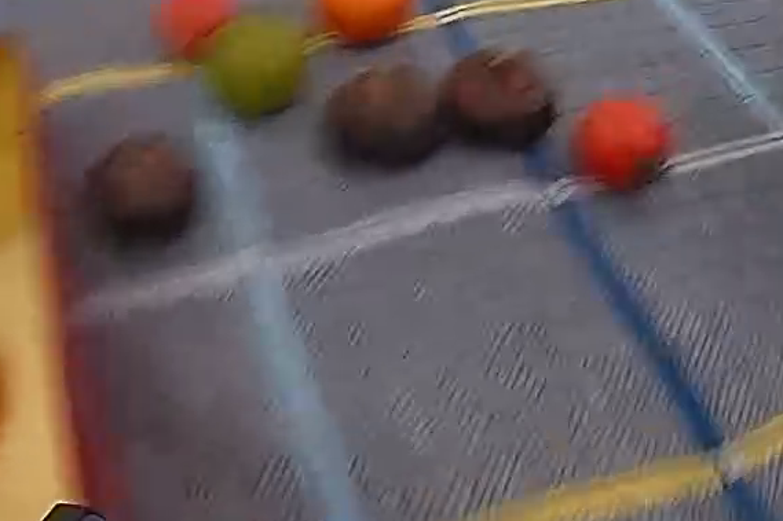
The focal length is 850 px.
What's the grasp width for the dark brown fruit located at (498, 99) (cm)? 4 cm
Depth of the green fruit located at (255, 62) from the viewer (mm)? 282 mm
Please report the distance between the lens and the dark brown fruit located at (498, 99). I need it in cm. 28 cm
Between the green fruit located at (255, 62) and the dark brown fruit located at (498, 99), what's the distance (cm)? 9 cm
